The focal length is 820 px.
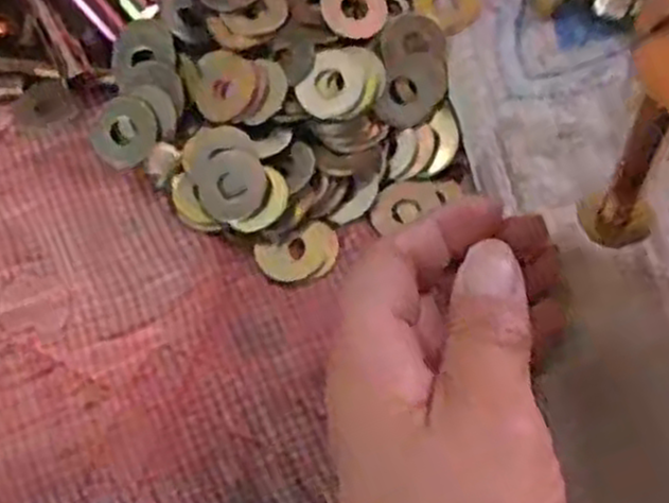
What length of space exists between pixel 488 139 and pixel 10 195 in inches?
6.72

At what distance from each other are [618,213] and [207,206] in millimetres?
139

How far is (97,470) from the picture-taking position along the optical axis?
26.1cm

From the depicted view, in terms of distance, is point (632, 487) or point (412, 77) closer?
point (632, 487)

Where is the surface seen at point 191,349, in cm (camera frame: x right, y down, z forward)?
(-4.7, 3.2, 27.3)

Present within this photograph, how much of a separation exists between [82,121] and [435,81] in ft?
0.428

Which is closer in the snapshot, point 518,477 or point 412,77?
point 518,477

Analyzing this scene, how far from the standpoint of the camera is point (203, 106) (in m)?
0.301

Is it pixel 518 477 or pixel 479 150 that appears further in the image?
pixel 479 150

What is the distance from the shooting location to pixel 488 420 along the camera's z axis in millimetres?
183

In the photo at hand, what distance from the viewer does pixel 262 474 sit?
0.264 meters

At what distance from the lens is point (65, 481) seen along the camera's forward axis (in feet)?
0.853

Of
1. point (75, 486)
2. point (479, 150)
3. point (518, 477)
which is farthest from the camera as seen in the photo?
point (479, 150)

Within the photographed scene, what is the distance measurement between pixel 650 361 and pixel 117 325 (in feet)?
0.585

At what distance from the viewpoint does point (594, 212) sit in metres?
0.269

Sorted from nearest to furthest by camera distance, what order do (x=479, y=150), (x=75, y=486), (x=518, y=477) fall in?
(x=518, y=477), (x=75, y=486), (x=479, y=150)

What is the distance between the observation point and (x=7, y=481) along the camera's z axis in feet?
0.852

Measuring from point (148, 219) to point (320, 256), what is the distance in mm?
62

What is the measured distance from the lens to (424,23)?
303mm

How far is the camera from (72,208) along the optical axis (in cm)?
29.4

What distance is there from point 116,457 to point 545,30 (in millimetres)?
215

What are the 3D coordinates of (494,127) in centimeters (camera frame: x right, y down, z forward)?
(5.6, -4.3, 29.0)

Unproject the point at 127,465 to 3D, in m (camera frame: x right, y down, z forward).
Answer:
(-0.066, 0.068, 0.261)
